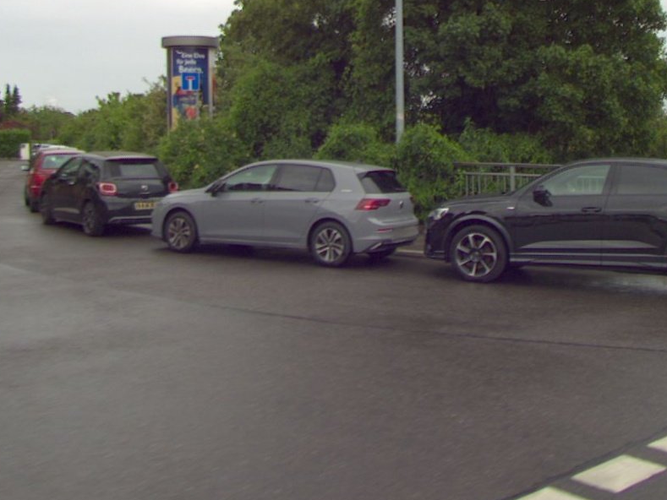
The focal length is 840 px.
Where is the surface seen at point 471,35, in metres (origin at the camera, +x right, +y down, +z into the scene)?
(2.60, -3.90, 15.54)

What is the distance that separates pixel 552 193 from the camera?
10206mm

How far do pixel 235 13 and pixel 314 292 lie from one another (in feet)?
41.5

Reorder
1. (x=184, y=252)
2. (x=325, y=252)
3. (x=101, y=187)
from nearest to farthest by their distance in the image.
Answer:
(x=325, y=252) → (x=184, y=252) → (x=101, y=187)

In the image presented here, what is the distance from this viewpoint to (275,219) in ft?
39.6

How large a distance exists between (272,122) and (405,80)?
10.7 ft

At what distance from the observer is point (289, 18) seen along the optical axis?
824 inches

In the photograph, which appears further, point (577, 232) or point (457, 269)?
point (457, 269)

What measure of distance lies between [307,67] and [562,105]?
20.8 ft

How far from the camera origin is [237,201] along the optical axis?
40.4 feet

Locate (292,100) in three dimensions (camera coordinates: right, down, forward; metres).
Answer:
(-0.94, -3.33, 19.16)

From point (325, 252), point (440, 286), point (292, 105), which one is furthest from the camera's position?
point (292, 105)

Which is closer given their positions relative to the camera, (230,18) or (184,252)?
(184,252)

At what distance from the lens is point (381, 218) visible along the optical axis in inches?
451

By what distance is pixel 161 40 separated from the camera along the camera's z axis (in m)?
22.9

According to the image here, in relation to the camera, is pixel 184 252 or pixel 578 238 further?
pixel 184 252

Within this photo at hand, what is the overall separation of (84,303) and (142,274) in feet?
6.36

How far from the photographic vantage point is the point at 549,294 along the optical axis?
9630mm

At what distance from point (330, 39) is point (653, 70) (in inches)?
306

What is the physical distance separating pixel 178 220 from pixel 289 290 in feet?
13.6

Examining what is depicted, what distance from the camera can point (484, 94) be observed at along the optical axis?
18.6m

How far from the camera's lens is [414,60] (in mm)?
18170

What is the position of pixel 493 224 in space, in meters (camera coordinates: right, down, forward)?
(2.05, -0.32, 10.76)
